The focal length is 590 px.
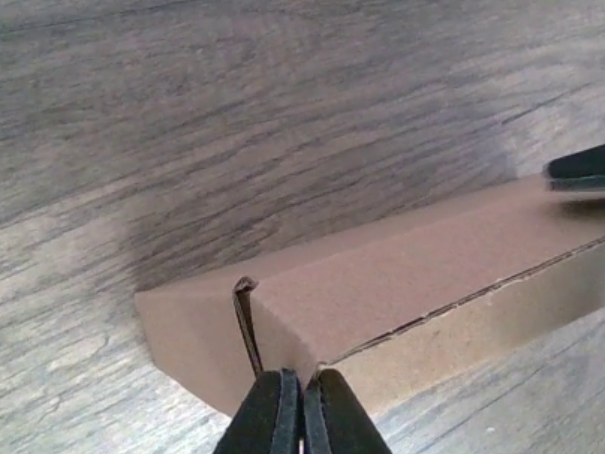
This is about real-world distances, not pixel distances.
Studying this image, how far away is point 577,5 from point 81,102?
0.942 ft

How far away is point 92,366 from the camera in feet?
0.717

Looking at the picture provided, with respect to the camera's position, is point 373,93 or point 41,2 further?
point 373,93

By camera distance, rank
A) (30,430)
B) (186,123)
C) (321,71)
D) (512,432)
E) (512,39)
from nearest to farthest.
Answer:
(30,430)
(186,123)
(321,71)
(512,432)
(512,39)

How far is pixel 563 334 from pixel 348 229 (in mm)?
140

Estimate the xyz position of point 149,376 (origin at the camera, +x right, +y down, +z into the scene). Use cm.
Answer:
(-5.9, 5.7, 22.7)

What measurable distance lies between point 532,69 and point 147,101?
212mm

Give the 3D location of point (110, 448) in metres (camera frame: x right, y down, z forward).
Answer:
(-0.071, 0.081, 0.219)

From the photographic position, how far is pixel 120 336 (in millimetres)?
224

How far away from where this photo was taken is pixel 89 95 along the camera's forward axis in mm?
225

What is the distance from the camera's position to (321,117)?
26.5 centimetres

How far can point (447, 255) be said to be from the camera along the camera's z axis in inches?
5.23

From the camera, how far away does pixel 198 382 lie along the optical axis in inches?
6.88

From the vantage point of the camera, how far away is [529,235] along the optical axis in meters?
0.137

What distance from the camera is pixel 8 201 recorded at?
0.211m

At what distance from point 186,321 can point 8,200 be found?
0.092 m

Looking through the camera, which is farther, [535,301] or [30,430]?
[30,430]
